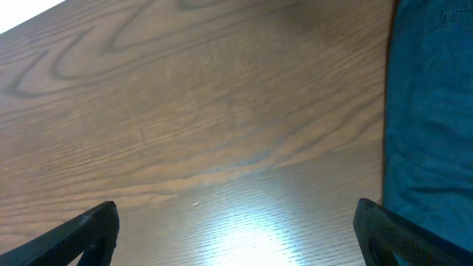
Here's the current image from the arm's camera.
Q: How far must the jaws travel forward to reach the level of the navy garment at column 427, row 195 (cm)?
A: 13.9 cm
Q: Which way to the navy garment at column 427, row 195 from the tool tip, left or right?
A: Right
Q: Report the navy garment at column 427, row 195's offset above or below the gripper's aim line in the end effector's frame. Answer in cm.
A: 10.1 cm down
